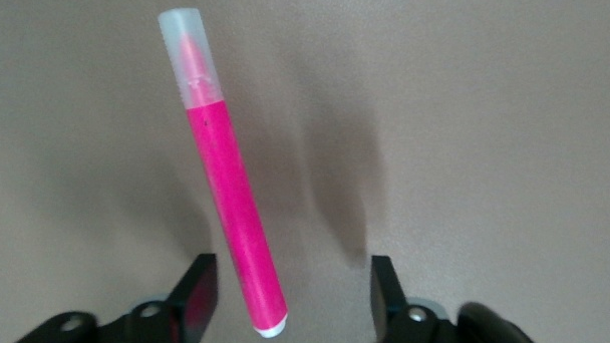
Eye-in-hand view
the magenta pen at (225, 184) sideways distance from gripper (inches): 0.9 left
